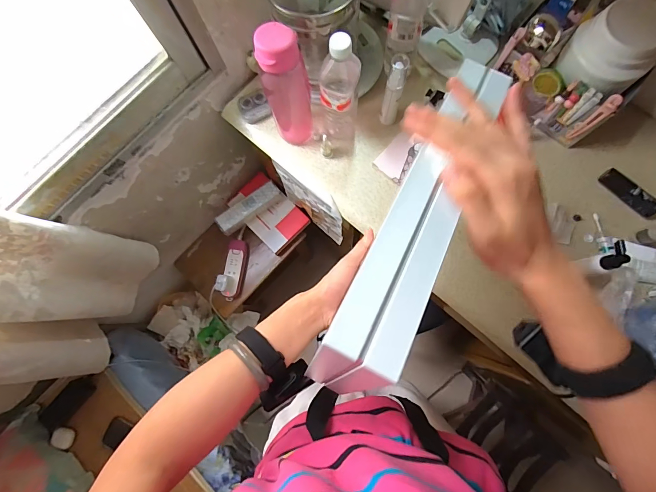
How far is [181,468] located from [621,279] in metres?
0.637

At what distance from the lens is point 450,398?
4.089 ft

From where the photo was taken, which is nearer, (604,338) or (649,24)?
(604,338)

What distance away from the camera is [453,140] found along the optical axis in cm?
26.9

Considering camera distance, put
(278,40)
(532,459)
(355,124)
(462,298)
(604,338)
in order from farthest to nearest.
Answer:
(532,459), (355,124), (462,298), (278,40), (604,338)

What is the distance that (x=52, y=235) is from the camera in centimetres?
55.2

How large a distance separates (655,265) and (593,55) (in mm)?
362

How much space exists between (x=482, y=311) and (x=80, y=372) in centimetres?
83.2

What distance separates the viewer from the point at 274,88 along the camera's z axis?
53.1 cm

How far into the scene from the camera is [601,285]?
55.1 centimetres

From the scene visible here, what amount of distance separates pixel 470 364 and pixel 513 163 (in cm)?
119.4

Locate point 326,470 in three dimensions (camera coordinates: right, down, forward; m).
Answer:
(-0.002, 0.229, 0.348)

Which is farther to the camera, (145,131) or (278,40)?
(145,131)

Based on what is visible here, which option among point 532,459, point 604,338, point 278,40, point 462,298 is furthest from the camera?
point 532,459

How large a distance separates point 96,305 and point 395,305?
72.6cm

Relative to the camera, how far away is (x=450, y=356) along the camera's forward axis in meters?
1.232

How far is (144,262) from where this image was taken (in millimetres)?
801

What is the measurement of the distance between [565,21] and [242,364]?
75.2 cm

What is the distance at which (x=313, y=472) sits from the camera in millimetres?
321

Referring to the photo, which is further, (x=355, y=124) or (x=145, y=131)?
(x=355, y=124)

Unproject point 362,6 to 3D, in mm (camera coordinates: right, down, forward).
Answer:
(70, -481, 685)

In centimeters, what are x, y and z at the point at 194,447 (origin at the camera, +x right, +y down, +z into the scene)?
(-13.3, 20.0, 34.0)

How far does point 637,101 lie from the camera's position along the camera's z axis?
65.6cm
